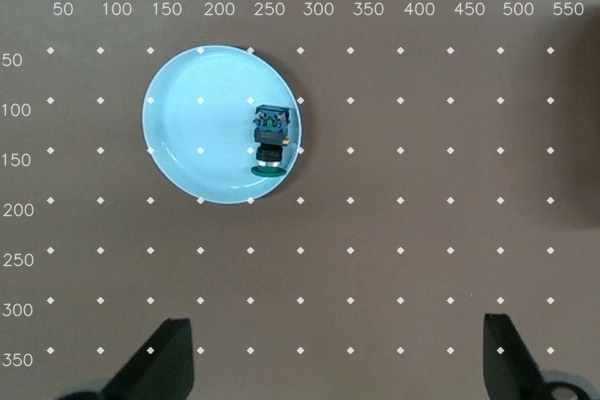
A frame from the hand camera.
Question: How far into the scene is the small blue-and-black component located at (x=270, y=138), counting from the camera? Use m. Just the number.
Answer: 0.550

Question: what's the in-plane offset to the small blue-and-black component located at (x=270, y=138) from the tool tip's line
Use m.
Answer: left 0.103 and up 0.028

